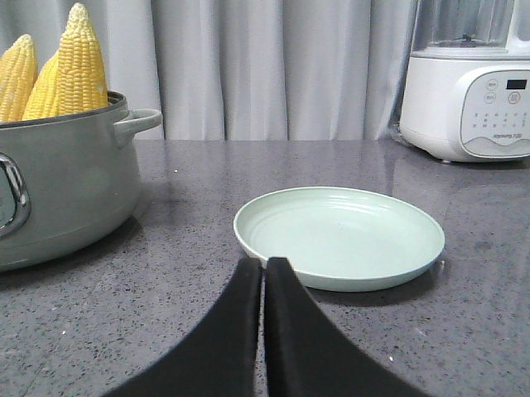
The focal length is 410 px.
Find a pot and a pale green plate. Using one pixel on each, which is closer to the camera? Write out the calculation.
Pot: pixel (70, 173), depth ≈ 34.8 cm
Pale green plate: pixel (346, 239), depth ≈ 41.4 cm
Compare the depths: 34.8 < 41.4
Answer: pot
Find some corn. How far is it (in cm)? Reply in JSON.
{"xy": [81, 84], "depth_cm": 41.2}
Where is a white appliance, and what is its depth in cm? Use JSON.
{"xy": [466, 107], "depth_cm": 61.3}
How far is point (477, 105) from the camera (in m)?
0.61
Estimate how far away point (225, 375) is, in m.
0.06
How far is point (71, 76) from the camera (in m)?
0.41
